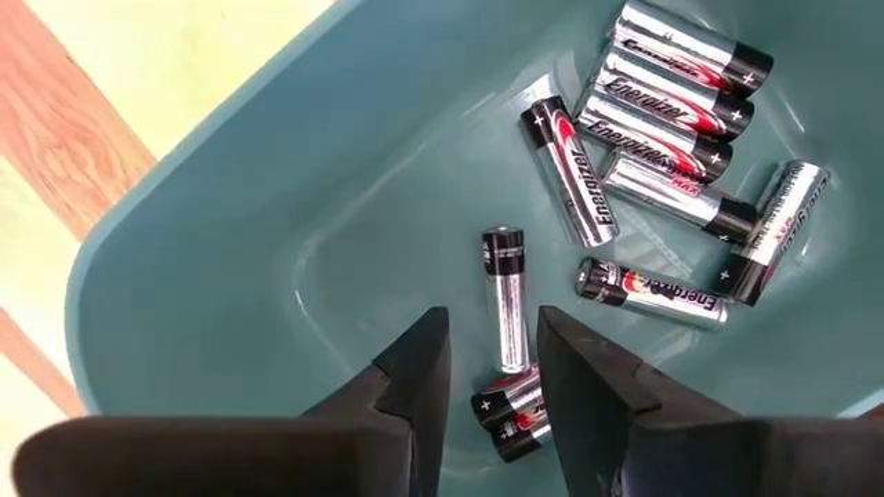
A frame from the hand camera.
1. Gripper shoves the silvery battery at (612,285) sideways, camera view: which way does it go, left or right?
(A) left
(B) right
B
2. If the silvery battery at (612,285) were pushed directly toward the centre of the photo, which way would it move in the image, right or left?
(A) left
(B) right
A
